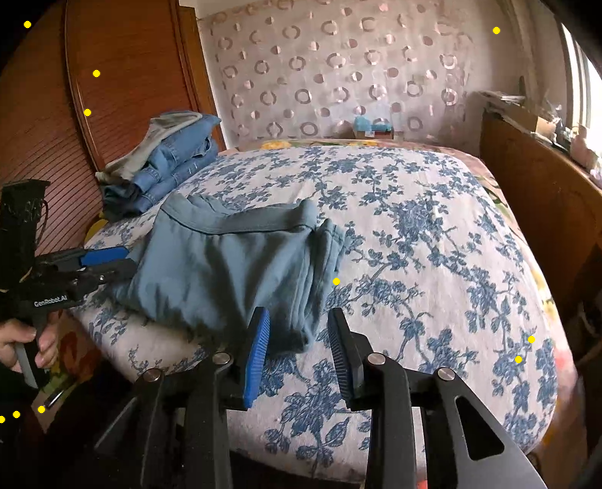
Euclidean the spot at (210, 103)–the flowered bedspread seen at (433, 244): 2403 millimetres
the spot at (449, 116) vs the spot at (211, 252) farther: the spot at (449, 116)
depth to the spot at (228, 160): 514 millimetres
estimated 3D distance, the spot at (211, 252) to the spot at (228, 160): 371 millimetres
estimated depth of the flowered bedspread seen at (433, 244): 215 millimetres
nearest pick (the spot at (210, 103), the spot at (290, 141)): the spot at (290, 141)
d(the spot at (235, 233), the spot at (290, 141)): 1364 millimetres
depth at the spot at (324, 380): 136 millimetres
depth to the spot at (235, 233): 229 millimetres
